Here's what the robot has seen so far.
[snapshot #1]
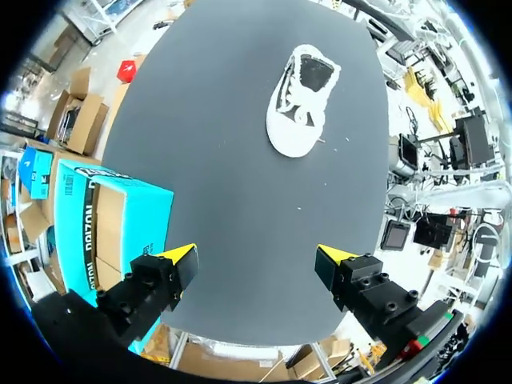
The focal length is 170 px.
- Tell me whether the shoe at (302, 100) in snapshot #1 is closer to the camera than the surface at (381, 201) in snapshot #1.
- Yes.
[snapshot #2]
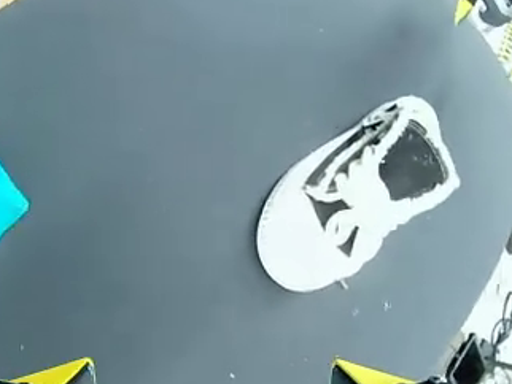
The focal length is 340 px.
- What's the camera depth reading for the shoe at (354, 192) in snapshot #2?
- 258 millimetres.
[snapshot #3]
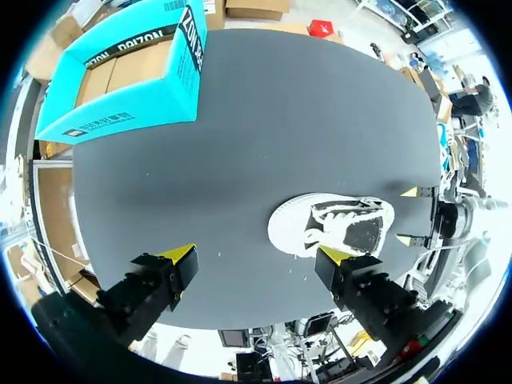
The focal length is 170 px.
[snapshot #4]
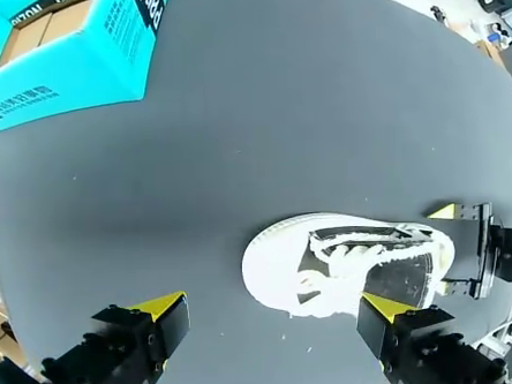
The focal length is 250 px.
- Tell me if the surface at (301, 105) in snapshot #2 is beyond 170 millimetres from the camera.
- Yes.
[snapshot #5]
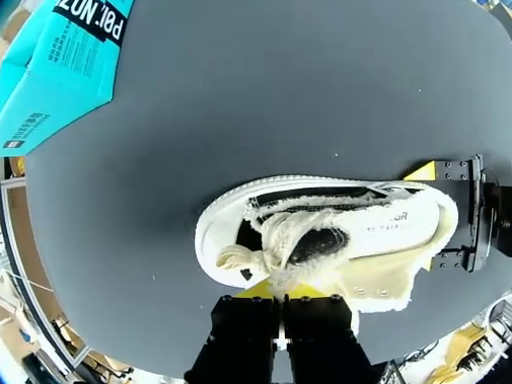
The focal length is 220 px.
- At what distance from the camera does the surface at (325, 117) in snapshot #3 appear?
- 281 millimetres.
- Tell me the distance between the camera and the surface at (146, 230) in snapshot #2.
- 272 millimetres.
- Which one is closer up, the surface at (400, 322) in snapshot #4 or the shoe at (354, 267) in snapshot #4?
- The surface at (400, 322) in snapshot #4.
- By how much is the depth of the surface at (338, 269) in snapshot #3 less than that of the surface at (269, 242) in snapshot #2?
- 214 millimetres.
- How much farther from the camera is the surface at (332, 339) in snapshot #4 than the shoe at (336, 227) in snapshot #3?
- 50 millimetres.
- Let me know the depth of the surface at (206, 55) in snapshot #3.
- 244 millimetres.
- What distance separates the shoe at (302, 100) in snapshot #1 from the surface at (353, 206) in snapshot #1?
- 240 millimetres.
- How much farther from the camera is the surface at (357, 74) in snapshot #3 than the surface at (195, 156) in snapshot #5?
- 69 millimetres.
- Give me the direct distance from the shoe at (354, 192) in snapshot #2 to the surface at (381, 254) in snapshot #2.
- 123 millimetres.
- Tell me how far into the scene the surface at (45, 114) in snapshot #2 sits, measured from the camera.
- 262 millimetres.
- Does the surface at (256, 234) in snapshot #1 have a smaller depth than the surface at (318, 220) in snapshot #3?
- No.
